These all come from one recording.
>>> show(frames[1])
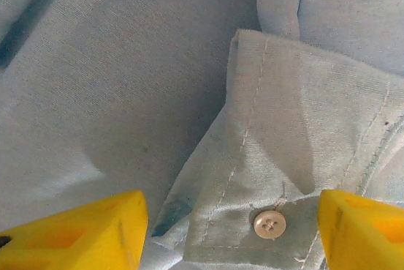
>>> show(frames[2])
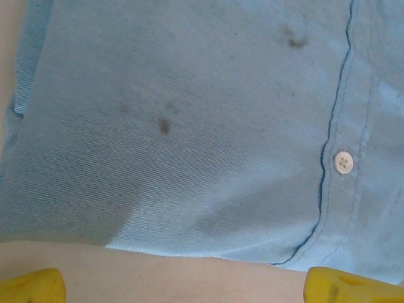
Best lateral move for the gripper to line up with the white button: right.
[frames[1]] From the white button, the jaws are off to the left as seen in the photo.
